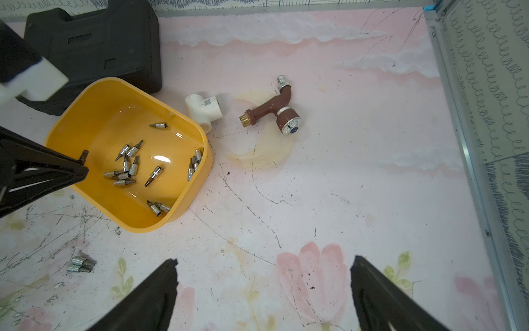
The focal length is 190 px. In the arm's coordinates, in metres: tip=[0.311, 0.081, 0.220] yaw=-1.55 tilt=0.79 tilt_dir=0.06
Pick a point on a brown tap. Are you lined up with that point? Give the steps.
Brown tap: pixel (276, 106)
Spot straight below the gripper: (268, 241)
Offset right in the image ≈ 0.016 m
Offset up in the image ≈ 0.207 m
Image right, in the arm's axes = (cos(yaw), sin(yaw)) = (cos(-1.55), sin(-1.55)) = (0.021, -1.000)
Image up, in the arm's axes = (-sin(yaw), cos(yaw)) = (1.000, 0.021)
Move = offset right · image right + offset up · image up = 0.016 · (0.021, -1.000) + 0.207 · (1.000, 0.021) = (0.207, -0.012) m
New position = tip + move = (0.311, 0.081) + (0.207, -0.012) = (0.518, 0.069) m
Length of the move = √(0.207² + (-0.012)²) = 0.207 m
Lined up (within 0.02 m)? 0.207 ≥ 0.02, so no
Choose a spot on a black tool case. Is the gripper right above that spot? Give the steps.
Black tool case: pixel (105, 43)
Spot straight below the gripper: (268, 241)
Offset right in the image ≈ -0.287 m
Offset up in the image ≈ 0.308 m
Image right, in the arm's axes = (cos(yaw), sin(yaw)) = (cos(-1.55), sin(-1.55)) = (0.021, -1.000)
Image up, in the arm's axes = (-sin(yaw), cos(yaw)) = (1.000, 0.021)
Move = offset right · image right + offset up · image up = -0.287 · (0.021, -1.000) + 0.308 · (1.000, 0.021) = (0.302, 0.293) m
New position = tip + move = (0.311, 0.081) + (0.302, 0.293) = (0.613, 0.374) m
Length of the move = √(0.302² + 0.293²) = 0.421 m
Lined up (within 0.02 m)? 0.421 ≥ 0.02, so no
